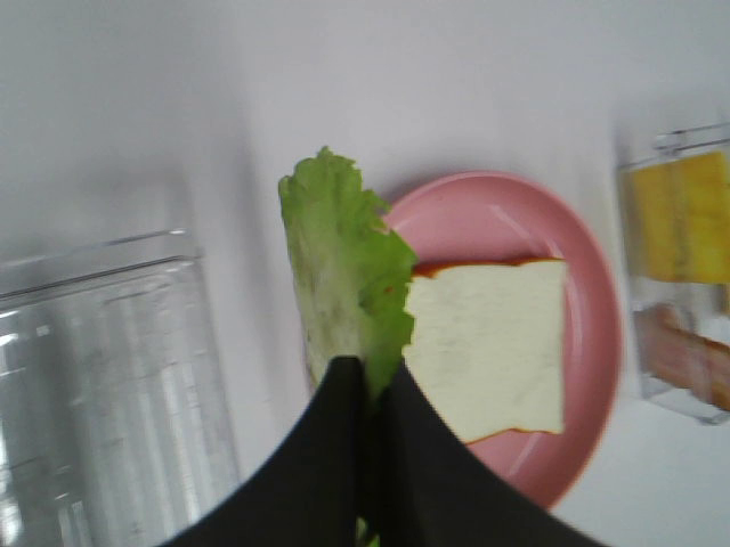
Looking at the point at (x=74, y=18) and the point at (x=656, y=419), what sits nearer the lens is the point at (x=74, y=18).
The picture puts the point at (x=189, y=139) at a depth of 28.0 centimetres.
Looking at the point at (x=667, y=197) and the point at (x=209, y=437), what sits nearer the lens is the point at (x=209, y=437).
